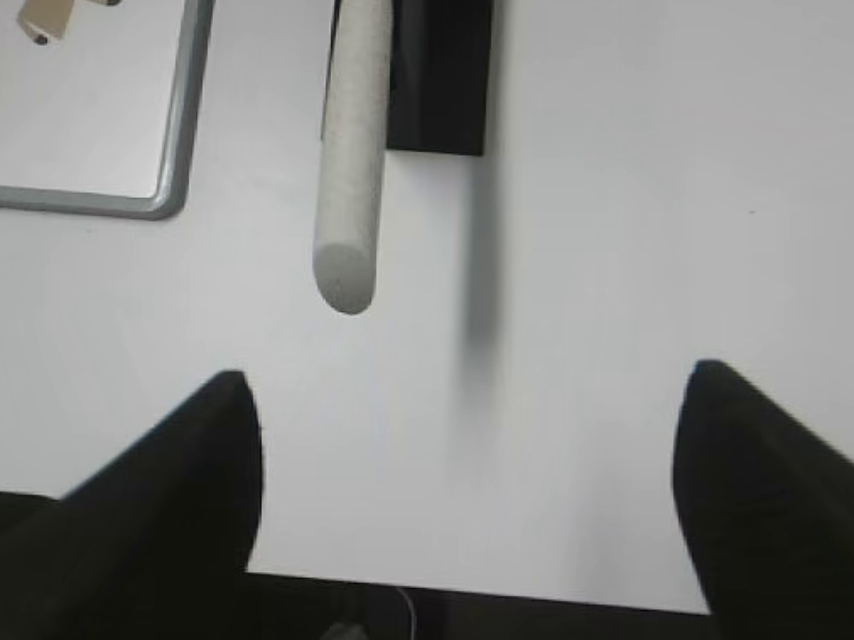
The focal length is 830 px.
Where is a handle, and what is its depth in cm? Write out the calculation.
Pixel: (355, 113)
Opposite edges: (326, 104), (386, 109)
Size in pixels = √((386 - 326)² + (109 - 104)²) = 60 px
True size ≈ 1.8 cm
Depth = focal length · true size / size in pixels = 830 · 1.8 / 60 = 24.9 cm
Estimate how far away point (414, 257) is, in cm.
38.5
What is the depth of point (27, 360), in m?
0.376
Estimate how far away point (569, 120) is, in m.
0.399
